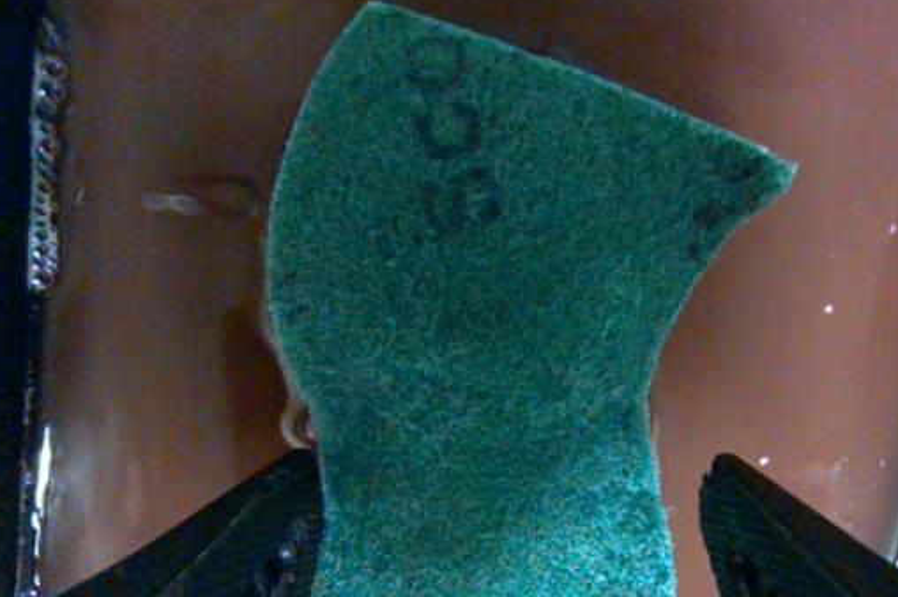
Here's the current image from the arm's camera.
How much should the claw move across and up or down to aim at the green sponge?
0.0 inches to the right, 1.8 inches up
how far forward along the tool axis is the green sponge relative to the finger tips
0.3 inches
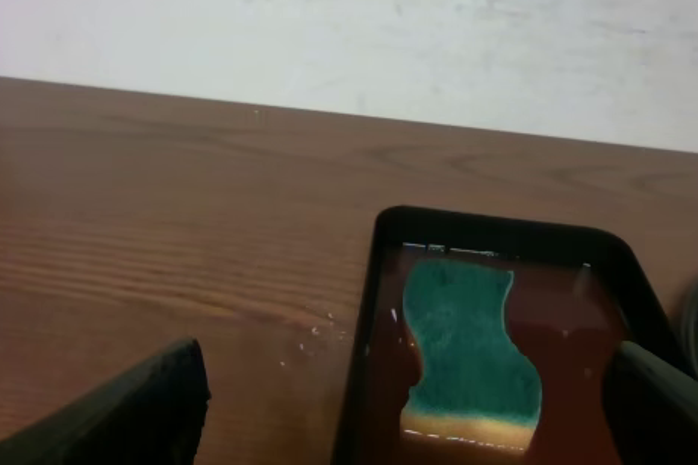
How much should the claw move across and up or down to aim at the sponge?
1.4 inches to the right, 5.2 inches down
how far forward along the tool axis is the sponge relative to the finger tips
4.2 inches
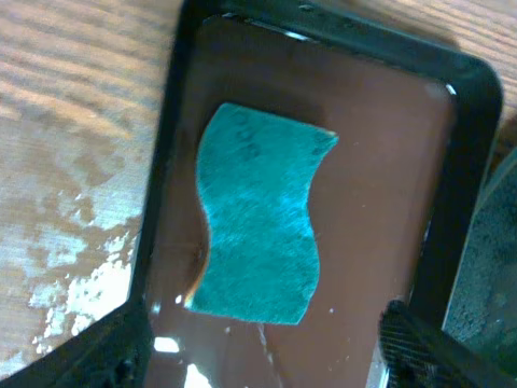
how far forward along the tool axis is the green sponge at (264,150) relative to the finger tips
4.2 inches
